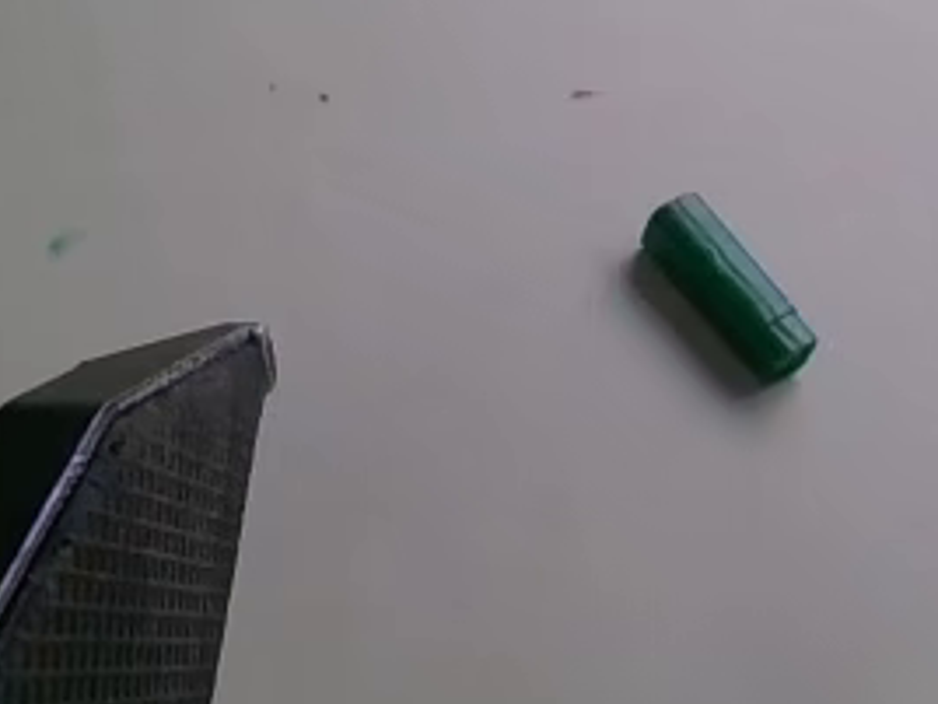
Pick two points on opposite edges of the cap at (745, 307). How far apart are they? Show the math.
True size ≈ 3.4 cm
Edge pixels: (657, 210), (800, 368)
Apparent size = √((800 - 657)² + (368 - 210)²) = 213 px
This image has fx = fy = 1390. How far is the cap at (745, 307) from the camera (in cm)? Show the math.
Depth = focal length × true size / apparent size = 1390 × 3.4 / 213 = 22.2 cm
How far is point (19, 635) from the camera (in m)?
0.06
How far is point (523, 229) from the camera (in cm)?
22.0
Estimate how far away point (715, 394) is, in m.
0.21
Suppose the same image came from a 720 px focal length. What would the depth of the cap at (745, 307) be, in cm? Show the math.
Depth = focal length × true size / apparent size = 720 × 3.4 / 213 = 11.5 cm
